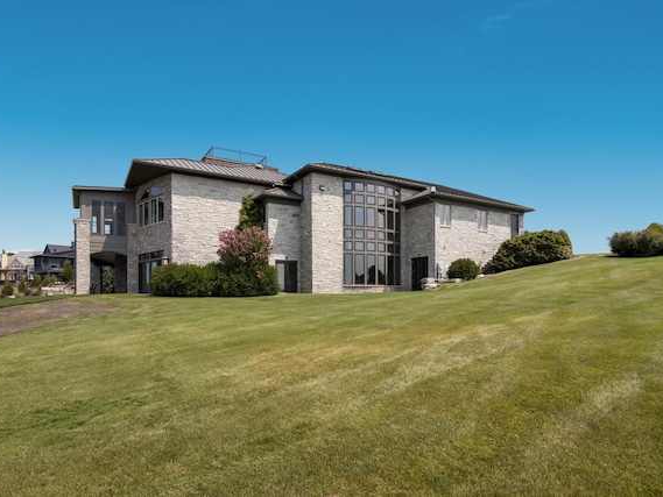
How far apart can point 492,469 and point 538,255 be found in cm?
2942

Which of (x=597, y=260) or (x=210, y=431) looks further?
(x=597, y=260)

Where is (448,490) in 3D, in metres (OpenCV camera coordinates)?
(0.87, 1.83, 2.87)

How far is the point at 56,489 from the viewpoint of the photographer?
312 cm

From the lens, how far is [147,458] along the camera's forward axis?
356 centimetres

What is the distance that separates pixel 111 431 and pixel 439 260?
2613cm

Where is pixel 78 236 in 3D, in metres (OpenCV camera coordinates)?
(-19.53, -0.89, 28.44)

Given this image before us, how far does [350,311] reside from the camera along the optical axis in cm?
1227

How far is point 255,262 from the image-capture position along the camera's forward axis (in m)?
23.8

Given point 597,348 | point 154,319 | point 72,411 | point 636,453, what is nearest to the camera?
point 636,453

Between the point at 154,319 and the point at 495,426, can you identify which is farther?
the point at 154,319

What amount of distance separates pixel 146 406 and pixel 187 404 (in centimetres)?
55

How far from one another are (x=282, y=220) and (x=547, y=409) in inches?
927

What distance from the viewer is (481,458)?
3.28 m

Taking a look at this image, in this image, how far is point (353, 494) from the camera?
291 centimetres

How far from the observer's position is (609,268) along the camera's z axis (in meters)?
18.8

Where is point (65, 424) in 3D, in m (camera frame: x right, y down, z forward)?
(-3.22, 2.13, 4.45)

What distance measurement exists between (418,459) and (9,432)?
464 centimetres

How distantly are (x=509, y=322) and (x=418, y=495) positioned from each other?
633cm

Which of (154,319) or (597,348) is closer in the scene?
(597,348)

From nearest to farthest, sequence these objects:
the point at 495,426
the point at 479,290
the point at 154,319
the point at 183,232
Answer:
the point at 495,426, the point at 154,319, the point at 479,290, the point at 183,232

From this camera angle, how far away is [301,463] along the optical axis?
3320 millimetres

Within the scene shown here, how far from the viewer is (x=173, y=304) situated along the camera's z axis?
17.6m
